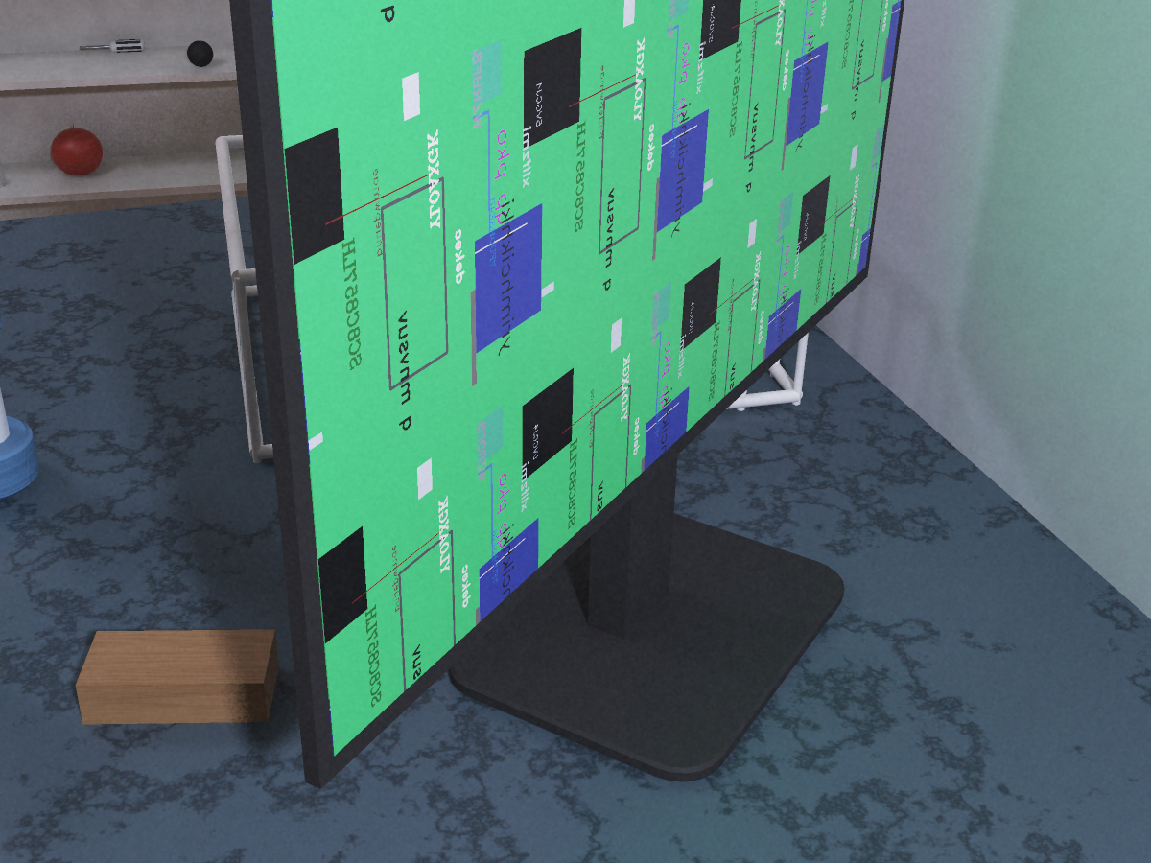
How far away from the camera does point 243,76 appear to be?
43.1 cm

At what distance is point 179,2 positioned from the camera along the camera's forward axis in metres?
2.32

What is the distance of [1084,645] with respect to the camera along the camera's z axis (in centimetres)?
85.8

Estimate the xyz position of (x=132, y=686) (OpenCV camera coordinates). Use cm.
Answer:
(-23.7, 13.6, 76.8)

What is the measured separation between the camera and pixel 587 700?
79.1cm

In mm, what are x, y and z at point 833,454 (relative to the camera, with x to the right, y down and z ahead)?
(189, 16, 1047)

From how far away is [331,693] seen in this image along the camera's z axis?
55.8 cm

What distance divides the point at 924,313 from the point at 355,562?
0.64m

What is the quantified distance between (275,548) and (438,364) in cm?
40.7

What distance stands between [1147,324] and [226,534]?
1.929ft

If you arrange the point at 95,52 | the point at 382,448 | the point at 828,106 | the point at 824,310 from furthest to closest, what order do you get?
the point at 95,52
the point at 824,310
the point at 828,106
the point at 382,448

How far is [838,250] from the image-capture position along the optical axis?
95.1 cm

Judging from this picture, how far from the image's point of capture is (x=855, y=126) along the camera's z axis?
910 millimetres

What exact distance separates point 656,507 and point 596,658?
9.3cm

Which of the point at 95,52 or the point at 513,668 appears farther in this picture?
the point at 95,52

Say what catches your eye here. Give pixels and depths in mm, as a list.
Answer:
- block (178, 677): 773 mm

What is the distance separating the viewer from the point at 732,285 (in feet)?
2.64

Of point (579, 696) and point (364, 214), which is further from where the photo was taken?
point (579, 696)
